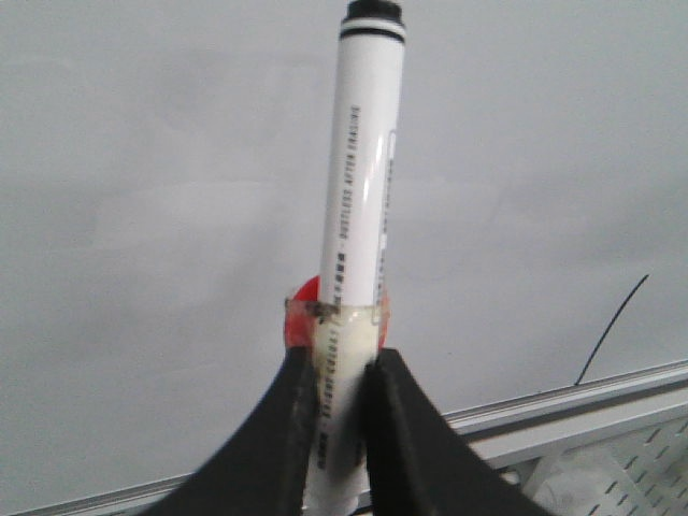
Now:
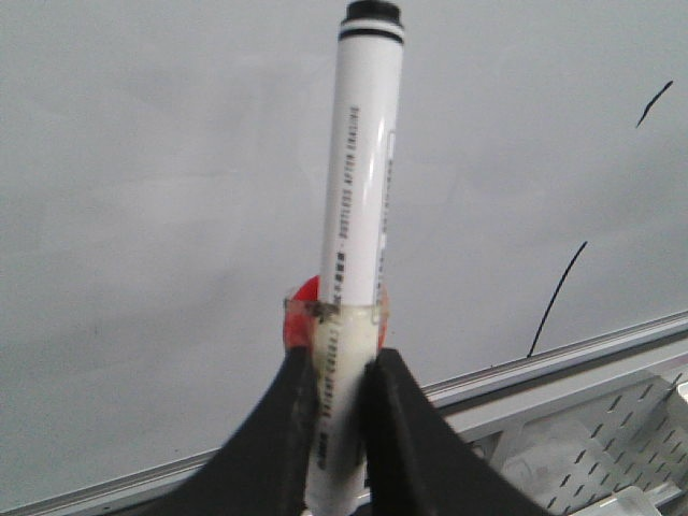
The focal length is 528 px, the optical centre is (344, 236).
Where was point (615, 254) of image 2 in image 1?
[676, 285]
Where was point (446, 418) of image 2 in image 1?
[484, 441]
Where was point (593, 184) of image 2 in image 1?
[664, 213]
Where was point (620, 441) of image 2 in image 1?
[652, 474]
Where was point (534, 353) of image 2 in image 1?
[582, 381]
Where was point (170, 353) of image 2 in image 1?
[226, 357]
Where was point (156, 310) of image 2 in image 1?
[219, 314]
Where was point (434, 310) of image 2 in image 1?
[488, 331]
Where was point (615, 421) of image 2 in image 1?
[650, 454]
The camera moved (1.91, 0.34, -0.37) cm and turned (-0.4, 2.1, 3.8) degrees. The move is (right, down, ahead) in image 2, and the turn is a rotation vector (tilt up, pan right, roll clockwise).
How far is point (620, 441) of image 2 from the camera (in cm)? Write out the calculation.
Same point in image 1: (652, 474)
Lens distortion: small
With the camera's turn undone = (652, 474) rotated by (0.4, -2.1, -3.8) degrees = (640, 445)
Shift in x = 640 - 620 = 20 px
Pixels from centre = 640 - 344 = 296 px
Depth = (focal length * move right - pixels from centre * move ahead) / shift = (528 * 1.91 - 296 * (-0.37)) / 20 = (1008.48 - (-109.52)) / 20 = 1118 / 20 = 55.9 cm
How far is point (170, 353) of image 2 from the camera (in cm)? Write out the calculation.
Same point in image 1: (226, 357)
Lens distortion: small
With the camera's turn undone = (226, 357) rotated by (0.4, -2.1, -3.8) degrees = (214, 362)
Shift in x = 214 - 170 = 44 px
Pixels from centre = 214 - 344 = -130 px
Depth = (focal length * move right - pixels from centre * move ahead) / shift = (528 * 1.91 - (-130) * (-0.37)) / 44 = (1008.48 - 48.1) / 44 = 960.38 / 44 = 21.8 cm
